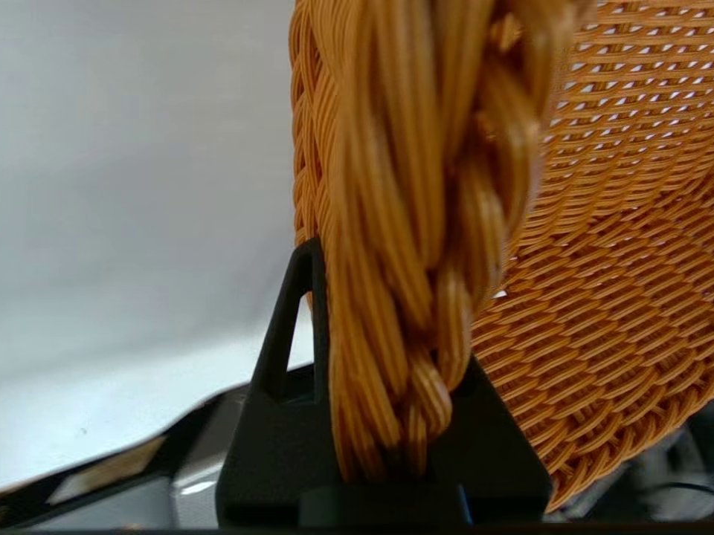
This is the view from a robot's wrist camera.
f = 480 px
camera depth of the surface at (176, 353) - 25 centimetres
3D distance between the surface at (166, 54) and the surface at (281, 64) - 4 centimetres
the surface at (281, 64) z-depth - 19 centimetres
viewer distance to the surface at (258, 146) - 21 centimetres
